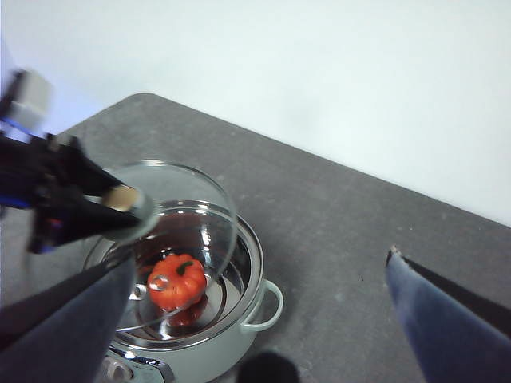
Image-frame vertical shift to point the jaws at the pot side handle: down
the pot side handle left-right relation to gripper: left
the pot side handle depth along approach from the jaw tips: 23.2 cm
